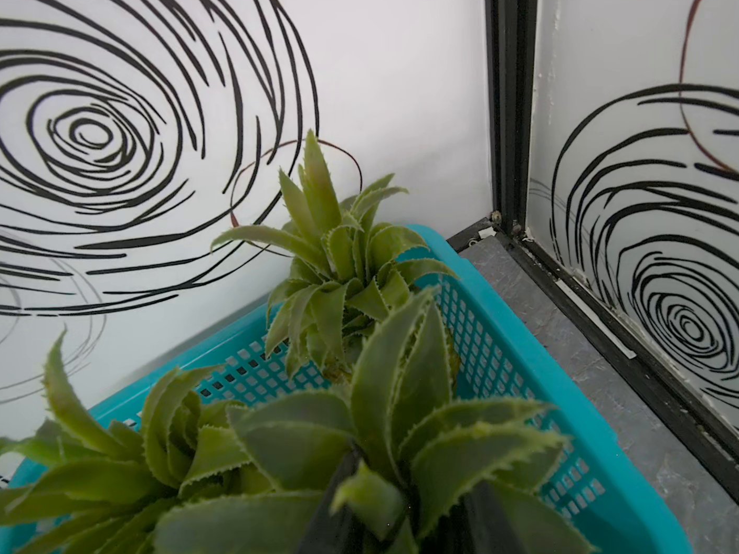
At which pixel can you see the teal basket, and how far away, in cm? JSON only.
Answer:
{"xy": [514, 332], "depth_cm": 21.5}

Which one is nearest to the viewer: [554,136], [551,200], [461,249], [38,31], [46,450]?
[46,450]

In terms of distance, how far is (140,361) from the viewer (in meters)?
0.389

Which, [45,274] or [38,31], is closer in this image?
[38,31]

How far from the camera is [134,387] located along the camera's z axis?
29.4cm

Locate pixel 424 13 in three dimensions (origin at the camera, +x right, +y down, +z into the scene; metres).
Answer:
(0.043, -0.189, 0.259)

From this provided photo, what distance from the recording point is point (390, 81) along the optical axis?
28.6cm

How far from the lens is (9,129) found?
235mm

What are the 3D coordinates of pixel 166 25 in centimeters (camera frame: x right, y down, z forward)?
(-12.1, -14.3, 22.3)

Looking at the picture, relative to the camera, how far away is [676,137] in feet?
0.652

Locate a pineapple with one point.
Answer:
[296, 442]

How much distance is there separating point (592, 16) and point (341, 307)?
246 mm

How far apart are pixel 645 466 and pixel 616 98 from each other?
24.7 centimetres

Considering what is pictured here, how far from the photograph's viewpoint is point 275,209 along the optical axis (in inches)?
12.97

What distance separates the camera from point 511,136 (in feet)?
1.074

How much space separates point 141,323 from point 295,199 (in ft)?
0.851

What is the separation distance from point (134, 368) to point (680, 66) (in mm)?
508

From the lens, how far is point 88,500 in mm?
140

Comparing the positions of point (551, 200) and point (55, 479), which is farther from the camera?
point (551, 200)
